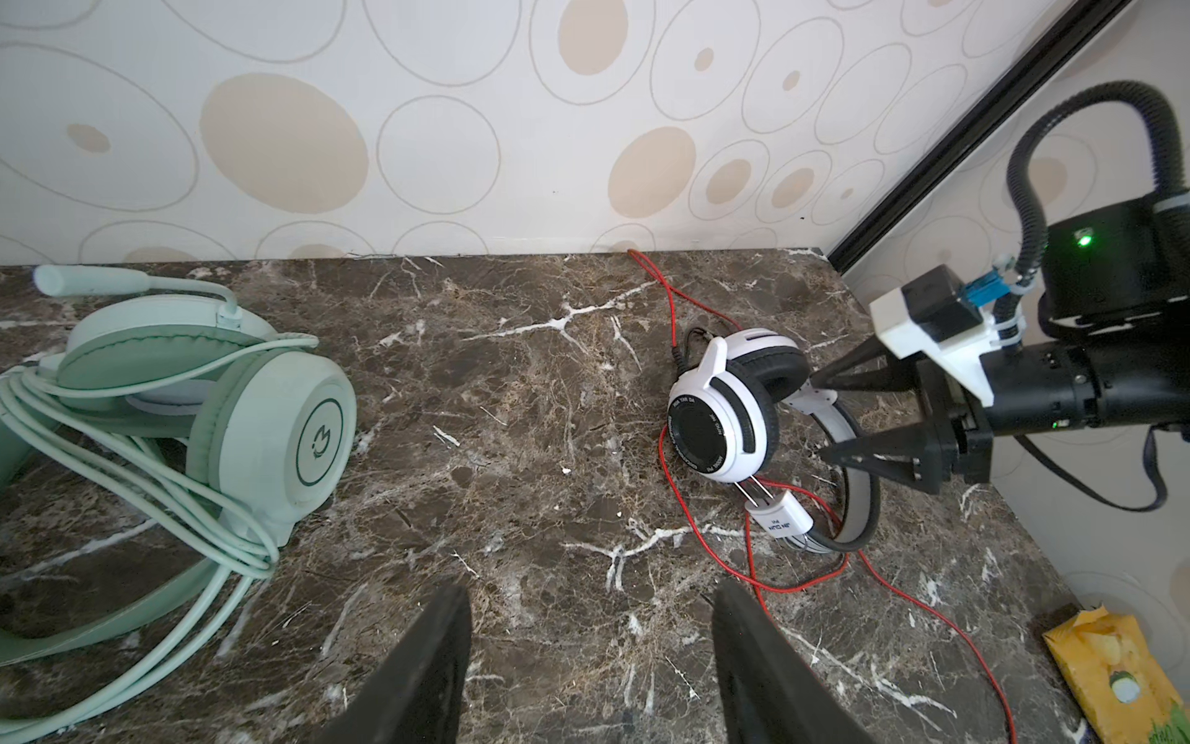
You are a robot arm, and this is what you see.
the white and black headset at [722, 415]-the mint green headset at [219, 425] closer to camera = mint green headset
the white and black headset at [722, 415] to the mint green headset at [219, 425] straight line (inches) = 12.5
